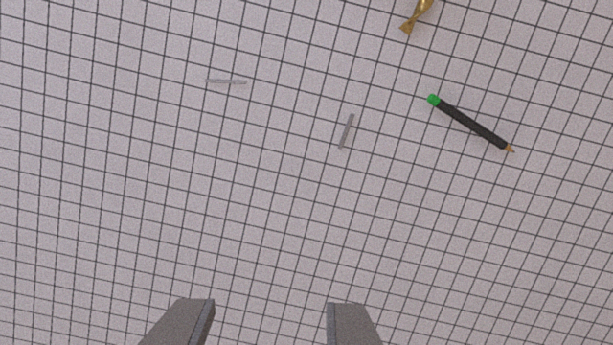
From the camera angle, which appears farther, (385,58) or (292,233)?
(292,233)

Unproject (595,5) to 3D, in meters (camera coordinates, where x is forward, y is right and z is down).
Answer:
(0.326, 0.221, -0.128)

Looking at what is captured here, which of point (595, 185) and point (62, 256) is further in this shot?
point (62, 256)

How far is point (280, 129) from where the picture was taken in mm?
361

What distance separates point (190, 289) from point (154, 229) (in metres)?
0.070

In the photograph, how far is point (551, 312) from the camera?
0.415m

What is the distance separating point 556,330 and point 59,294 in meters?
0.490

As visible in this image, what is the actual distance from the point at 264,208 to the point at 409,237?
13.5cm

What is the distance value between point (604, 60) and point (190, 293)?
414mm

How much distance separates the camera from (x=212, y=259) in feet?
1.320

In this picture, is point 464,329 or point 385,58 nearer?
point 385,58

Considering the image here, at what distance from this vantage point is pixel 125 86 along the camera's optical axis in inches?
13.84

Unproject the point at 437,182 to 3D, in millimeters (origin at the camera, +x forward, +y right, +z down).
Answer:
(374, 115, 9)

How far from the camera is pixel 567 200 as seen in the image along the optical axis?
37.7 cm

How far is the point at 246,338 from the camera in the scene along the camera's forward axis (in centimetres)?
43.1

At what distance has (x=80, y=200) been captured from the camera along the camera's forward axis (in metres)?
0.385

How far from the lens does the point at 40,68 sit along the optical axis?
348 millimetres

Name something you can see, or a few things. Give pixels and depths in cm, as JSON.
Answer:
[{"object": "pencil", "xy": [468, 123], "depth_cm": 34.9}]
